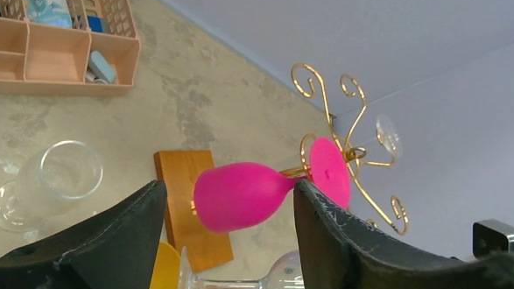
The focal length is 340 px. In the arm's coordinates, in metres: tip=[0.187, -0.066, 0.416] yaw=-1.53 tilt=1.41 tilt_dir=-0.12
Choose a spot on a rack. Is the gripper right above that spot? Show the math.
Rack: at (15, 54)
Going straight down, the gripper lands at: (5, 272)
Offset right in the picture ≈ -0.079 m (measured in the arm's xy plane; from this camera angle, the point appears right of the landing spot)
Offset up in the picture ≈ 0.248 m
Picture right, in the arm's axes = (cos(yaw), sin(yaw)) = (cos(-1.53), sin(-1.53)) = (0.041, -0.999)
Picture up, in the arm's axes = (-sin(yaw), cos(yaw)) = (0.999, 0.041)
Move = offset right × picture right + offset up × picture up = -0.079 × (0.041, -0.999) + 0.248 × (0.999, 0.041) = (0.245, 0.089) m
New position = tip + move = (0.187, -0.066) + (0.245, 0.089) = (0.432, 0.023) m
Length of the move = √(0.245² + 0.089²) = 0.261 m
Lined up (within 0.02 m)? 0.261 ≥ 0.02, so no
